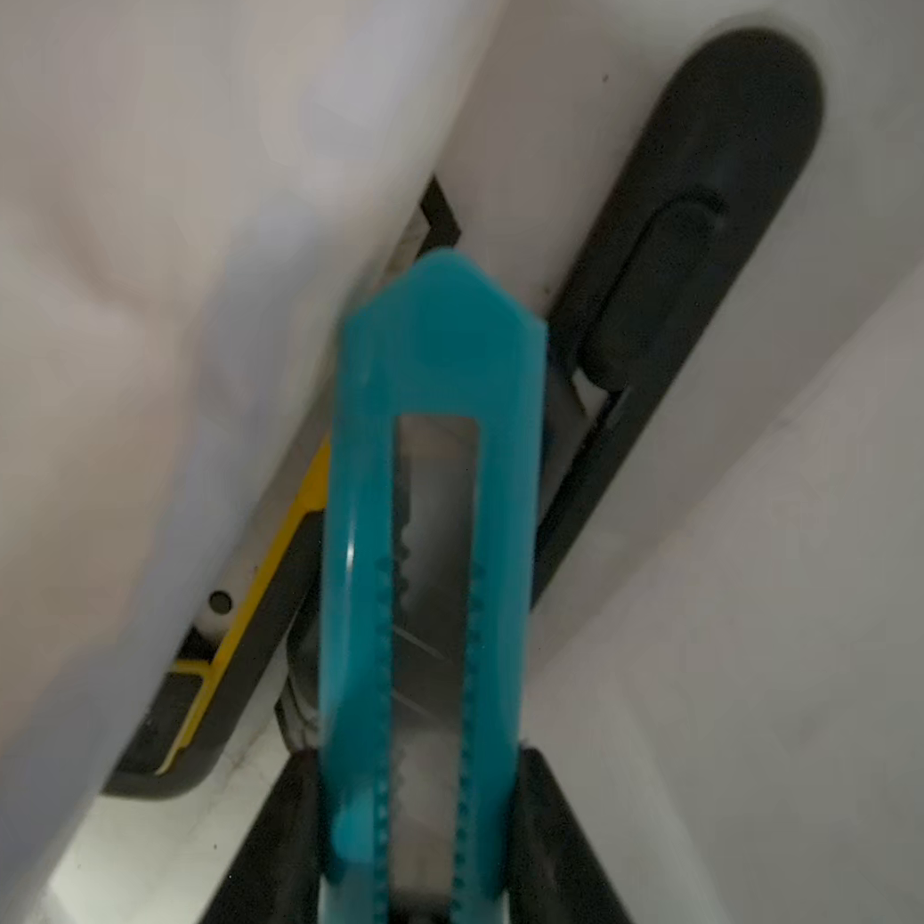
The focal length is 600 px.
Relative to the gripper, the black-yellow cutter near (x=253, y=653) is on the left.
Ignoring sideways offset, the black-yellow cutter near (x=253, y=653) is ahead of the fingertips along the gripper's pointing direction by 4.2 cm.
